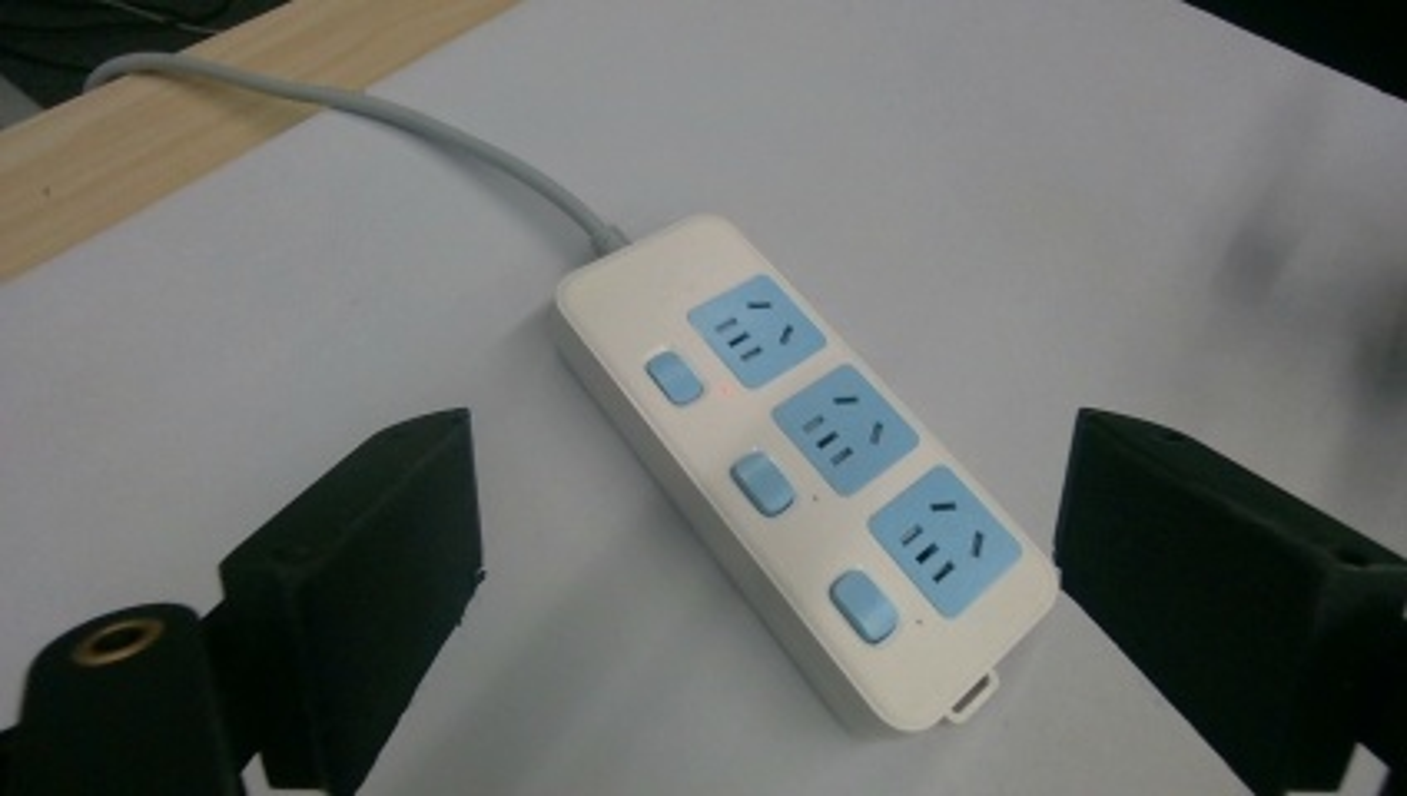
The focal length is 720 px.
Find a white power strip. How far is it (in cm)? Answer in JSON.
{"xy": [897, 582], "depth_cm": 19.4}
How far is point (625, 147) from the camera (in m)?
0.303
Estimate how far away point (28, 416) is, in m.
0.214
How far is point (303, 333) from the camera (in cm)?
24.0
